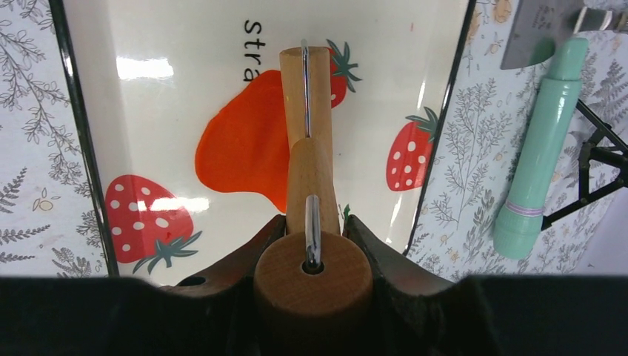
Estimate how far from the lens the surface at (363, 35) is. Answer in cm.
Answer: Somewhere near 23.3 cm.
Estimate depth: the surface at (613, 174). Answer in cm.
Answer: Maybe 43.5 cm.
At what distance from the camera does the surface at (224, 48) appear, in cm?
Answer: The depth is 20.6 cm.
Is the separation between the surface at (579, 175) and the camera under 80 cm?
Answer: yes
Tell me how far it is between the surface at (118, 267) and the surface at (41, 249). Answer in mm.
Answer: Around 50 mm, point to point.
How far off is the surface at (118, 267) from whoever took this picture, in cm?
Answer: Depth: 24.3 cm.
